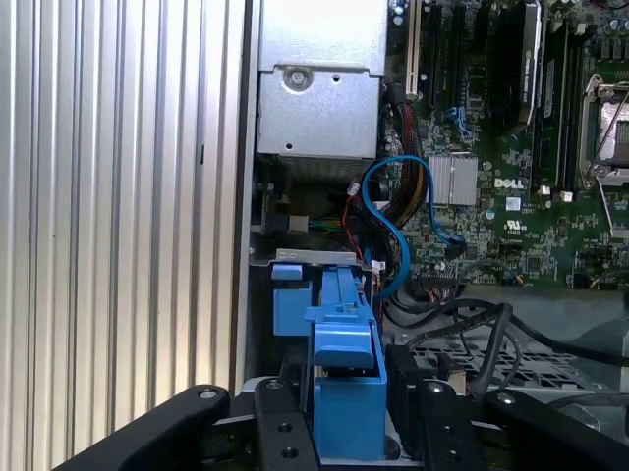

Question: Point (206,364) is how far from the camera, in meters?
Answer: Around 0.377 meters.

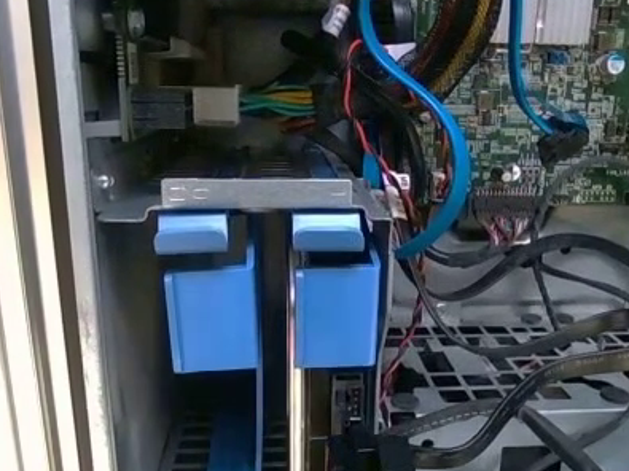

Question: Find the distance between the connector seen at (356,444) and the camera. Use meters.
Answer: Around 0.156 meters.

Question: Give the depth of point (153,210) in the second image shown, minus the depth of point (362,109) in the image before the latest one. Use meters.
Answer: -0.055 meters.

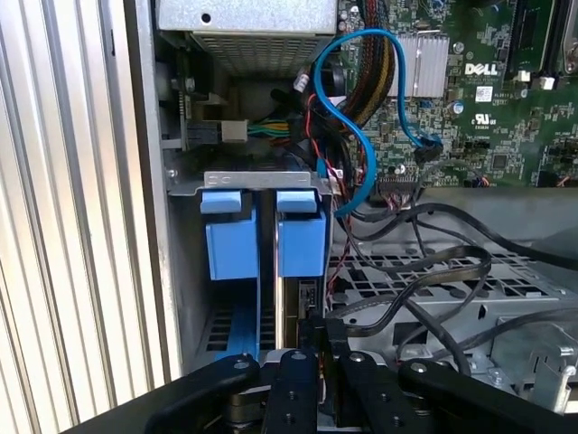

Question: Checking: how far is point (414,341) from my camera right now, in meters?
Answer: Around 0.242 meters.

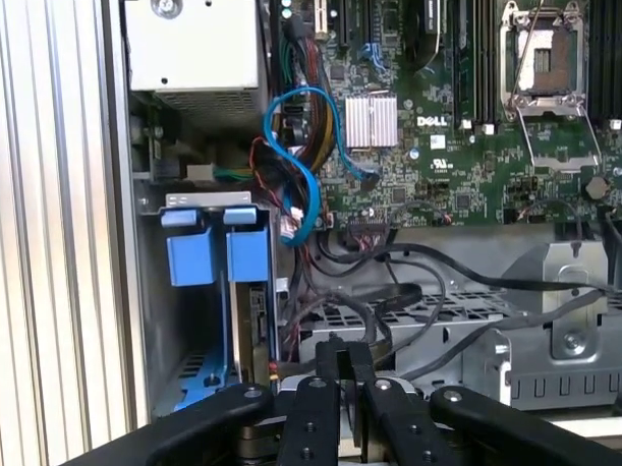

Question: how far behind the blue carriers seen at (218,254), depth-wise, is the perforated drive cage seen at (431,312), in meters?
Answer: Around 0.080 meters.

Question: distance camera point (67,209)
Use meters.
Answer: Around 0.353 meters.

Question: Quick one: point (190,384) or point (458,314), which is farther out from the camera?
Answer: Point (458,314).

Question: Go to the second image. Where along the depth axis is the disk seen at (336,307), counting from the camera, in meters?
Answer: Around 0.153 meters.

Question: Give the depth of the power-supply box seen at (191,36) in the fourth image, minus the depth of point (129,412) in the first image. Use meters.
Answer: -0.188 meters.

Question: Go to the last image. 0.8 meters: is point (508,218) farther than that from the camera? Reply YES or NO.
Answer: NO.

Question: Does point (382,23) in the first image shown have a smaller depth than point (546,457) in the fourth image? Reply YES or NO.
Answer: NO.

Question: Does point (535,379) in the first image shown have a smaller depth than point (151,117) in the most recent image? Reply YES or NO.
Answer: NO.

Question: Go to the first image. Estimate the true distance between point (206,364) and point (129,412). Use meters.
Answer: Around 0.092 meters.

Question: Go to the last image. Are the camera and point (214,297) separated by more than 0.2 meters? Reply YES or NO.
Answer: YES.

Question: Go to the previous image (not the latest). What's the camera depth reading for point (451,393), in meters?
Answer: Around 0.093 meters.

